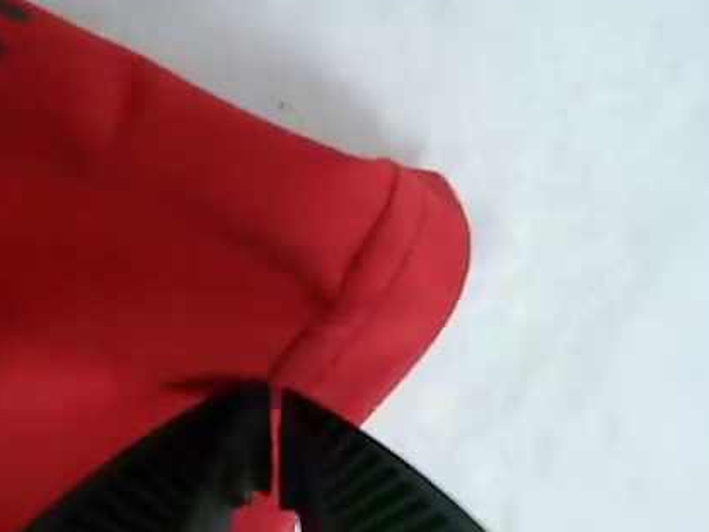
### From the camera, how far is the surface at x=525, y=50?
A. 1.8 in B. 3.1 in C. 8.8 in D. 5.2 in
D

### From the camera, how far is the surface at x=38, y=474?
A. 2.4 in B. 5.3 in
B

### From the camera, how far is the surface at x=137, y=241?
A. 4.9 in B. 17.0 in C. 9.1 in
A

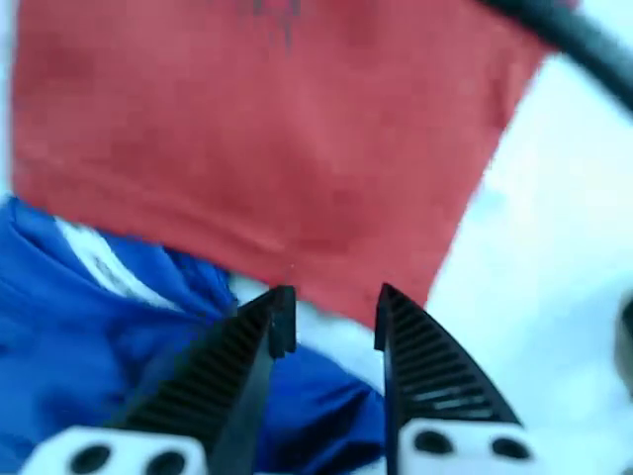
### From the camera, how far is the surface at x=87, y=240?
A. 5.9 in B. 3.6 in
A

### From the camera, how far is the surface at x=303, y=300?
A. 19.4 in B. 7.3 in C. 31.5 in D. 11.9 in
B

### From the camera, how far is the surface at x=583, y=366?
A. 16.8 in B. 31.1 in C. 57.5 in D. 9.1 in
D

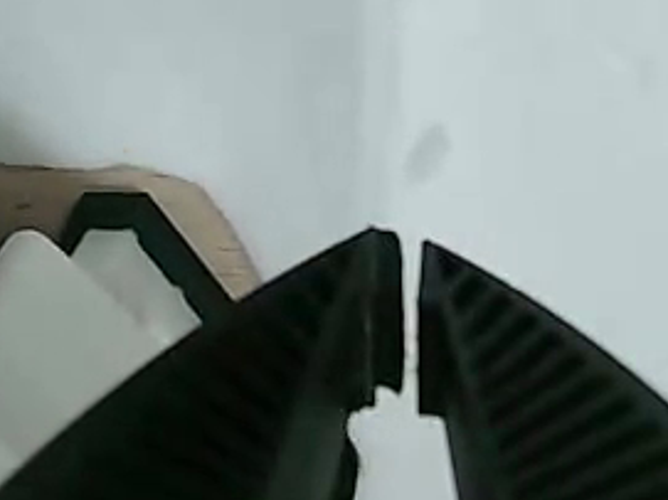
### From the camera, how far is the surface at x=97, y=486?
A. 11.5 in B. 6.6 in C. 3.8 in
C

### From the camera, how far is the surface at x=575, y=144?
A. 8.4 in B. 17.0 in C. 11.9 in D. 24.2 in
A

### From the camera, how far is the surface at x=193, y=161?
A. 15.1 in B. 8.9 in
B

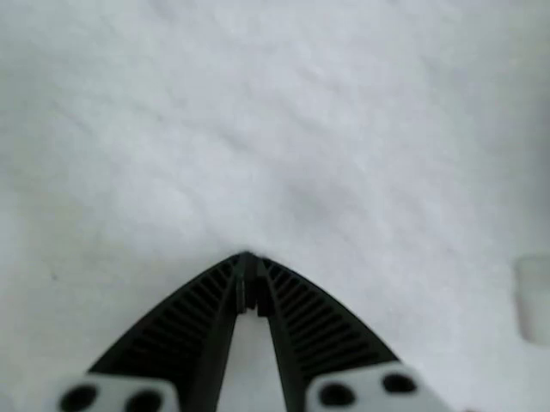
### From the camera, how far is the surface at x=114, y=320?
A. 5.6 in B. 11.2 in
A

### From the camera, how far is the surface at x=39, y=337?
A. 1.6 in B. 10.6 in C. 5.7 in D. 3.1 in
C

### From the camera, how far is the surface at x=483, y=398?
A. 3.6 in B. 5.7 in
B

